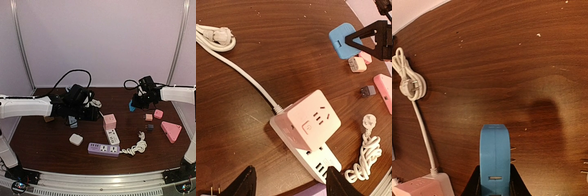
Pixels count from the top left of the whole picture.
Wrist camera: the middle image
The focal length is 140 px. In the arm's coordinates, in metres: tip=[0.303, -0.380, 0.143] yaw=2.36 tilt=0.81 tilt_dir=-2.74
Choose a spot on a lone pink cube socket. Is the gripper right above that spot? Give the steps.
Lone pink cube socket: at (315, 119)
Going straight down, the gripper lands at: (261, 157)
Error right in the picture ≈ 0.048 m
Error up in the picture ≈ 0.053 m
Picture right, in the arm's axes = (cos(yaw), sin(yaw)) = (cos(2.36), sin(2.36)) = (-0.710, 0.704)
Picture up, in the arm's axes = (-sin(yaw), cos(yaw)) = (-0.704, -0.710)
Move = error right · picture right + error up · picture up = 0.048 · (-0.710, 0.704) + 0.053 · (-0.704, -0.710) = (-0.071, -0.004) m
New position = tip + move = (0.303, -0.380) + (-0.071, -0.004) = (0.232, -0.384) m
Length of the move = √((-0.071)² + (-0.004)²) = 0.071 m
Lined up (within 0.02 m)? 0.071 ≥ 0.02, so no
